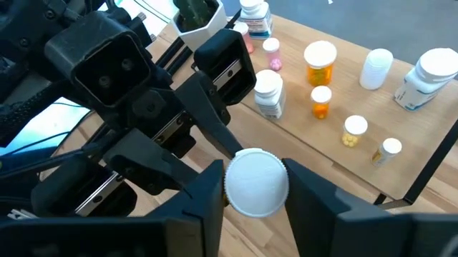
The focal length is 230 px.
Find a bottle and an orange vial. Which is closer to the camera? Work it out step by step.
Bottle: pixel (434, 71), depth: about 26.6 cm
Orange vial: pixel (322, 93), depth: about 32.1 cm
Depths: 26.6 < 32.1
Closer: bottle
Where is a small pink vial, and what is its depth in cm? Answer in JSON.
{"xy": [270, 46], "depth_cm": 37.8}
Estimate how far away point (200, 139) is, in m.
0.595
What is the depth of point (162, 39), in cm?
77.9
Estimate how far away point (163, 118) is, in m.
0.173
